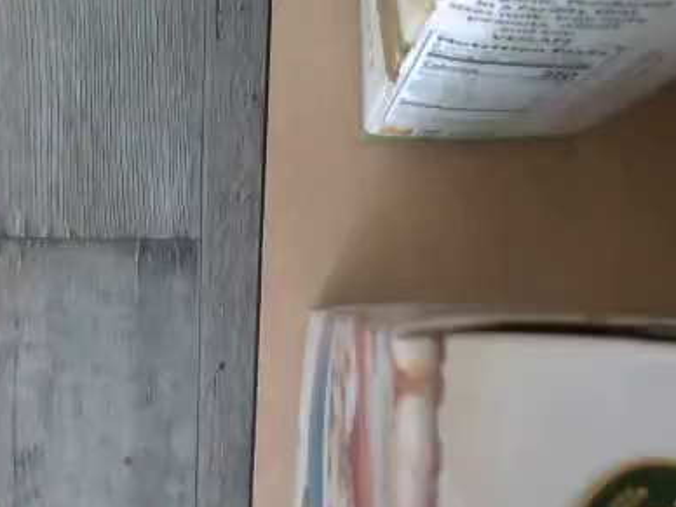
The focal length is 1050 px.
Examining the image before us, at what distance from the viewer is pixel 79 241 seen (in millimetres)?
388

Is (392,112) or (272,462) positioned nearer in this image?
(392,112)

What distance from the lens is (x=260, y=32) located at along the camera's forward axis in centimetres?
39.3

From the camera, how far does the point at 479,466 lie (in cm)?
10.5

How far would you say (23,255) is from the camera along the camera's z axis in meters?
0.387

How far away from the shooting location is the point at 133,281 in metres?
0.387

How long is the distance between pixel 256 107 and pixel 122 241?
0.070 meters

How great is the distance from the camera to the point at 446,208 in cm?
31.0

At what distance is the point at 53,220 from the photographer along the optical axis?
38.8 centimetres

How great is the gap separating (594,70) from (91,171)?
226mm

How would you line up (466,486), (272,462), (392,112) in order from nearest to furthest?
(466,486) < (392,112) < (272,462)

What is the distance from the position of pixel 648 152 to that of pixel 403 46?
0.433ft

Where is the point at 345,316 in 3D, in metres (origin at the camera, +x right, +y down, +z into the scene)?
(0.001, 0.012, 0.198)

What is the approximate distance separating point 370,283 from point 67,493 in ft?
0.494

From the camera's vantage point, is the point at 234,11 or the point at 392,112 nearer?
the point at 392,112

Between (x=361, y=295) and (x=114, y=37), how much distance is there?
154 millimetres

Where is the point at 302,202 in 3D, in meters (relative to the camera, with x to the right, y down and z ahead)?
(-0.011, -0.015, 0.311)

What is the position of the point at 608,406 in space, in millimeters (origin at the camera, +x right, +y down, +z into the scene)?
(28, 16, 107)

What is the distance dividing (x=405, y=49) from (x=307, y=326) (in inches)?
4.72

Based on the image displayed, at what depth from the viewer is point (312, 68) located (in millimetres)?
313

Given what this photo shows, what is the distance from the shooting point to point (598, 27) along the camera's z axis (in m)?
0.179

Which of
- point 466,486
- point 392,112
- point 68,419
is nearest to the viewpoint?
point 466,486
